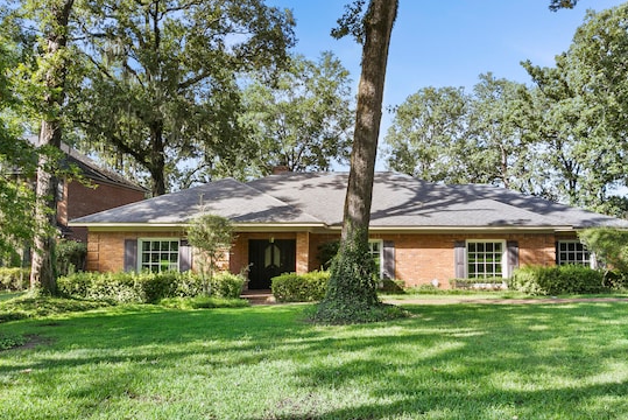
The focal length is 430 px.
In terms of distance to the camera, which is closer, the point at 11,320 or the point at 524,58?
the point at 11,320

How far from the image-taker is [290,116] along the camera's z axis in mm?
29926

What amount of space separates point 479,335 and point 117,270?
12805 millimetres

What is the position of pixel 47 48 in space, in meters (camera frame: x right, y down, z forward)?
(-7.00, -4.24, 11.93)

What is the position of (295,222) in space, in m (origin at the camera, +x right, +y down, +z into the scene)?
(-0.59, 0.40, 14.13)

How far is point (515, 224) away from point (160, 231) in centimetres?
1232

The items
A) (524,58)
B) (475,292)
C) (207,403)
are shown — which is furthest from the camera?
(524,58)

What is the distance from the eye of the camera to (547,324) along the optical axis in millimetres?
6843

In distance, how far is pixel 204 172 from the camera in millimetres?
32143

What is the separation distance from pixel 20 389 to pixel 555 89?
29228 millimetres

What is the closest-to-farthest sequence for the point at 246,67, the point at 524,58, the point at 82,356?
the point at 82,356, the point at 246,67, the point at 524,58

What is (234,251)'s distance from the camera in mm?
15087

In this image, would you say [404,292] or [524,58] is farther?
[524,58]

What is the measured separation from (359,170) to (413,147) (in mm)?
28167

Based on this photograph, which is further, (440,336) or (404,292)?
(404,292)

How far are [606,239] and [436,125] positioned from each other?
78.0 ft

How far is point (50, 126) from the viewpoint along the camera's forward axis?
11.9 m

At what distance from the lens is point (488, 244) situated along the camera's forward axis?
620 inches

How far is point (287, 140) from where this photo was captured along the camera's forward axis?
30.2 meters

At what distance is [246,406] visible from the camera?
3.19 metres

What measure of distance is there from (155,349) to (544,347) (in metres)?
4.77

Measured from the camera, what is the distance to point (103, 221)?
1499 cm

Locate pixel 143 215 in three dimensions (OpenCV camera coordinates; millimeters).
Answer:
(-5859, 191, 15334)
